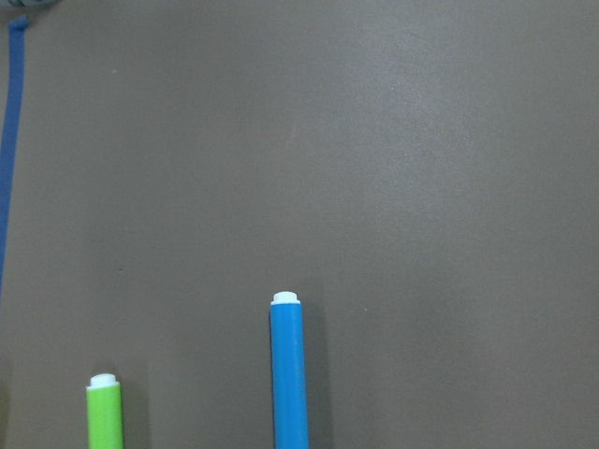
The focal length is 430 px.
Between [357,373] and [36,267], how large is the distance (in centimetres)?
18.8

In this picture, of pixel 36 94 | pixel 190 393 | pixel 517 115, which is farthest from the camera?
pixel 36 94

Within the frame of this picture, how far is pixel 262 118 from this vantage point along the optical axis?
0.26 m

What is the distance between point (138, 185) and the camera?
0.25 metres

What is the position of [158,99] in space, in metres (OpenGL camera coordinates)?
(-0.087, 0.076, -0.267)

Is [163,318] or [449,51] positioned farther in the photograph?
[449,51]

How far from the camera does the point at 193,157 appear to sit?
10.05 inches

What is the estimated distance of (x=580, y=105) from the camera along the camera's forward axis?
0.803ft

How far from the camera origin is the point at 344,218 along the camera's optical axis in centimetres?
23.8

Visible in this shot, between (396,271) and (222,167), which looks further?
(222,167)

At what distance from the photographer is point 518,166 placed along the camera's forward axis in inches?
9.39

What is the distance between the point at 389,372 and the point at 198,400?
0.10 metres

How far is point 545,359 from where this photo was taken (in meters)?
0.21

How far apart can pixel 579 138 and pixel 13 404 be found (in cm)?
33.8

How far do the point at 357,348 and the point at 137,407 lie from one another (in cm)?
11.7

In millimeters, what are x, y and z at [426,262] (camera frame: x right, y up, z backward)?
(67, -21, -229)

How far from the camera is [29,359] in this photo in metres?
0.23

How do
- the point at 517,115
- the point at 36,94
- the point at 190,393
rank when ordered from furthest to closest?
the point at 36,94, the point at 517,115, the point at 190,393

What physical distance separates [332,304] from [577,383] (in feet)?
0.41

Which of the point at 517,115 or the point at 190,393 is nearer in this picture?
the point at 190,393

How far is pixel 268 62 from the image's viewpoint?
26.8 centimetres

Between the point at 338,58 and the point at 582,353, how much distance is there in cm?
20.8

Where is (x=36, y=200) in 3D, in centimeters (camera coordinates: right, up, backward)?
(-15.6, 1.3, -25.5)
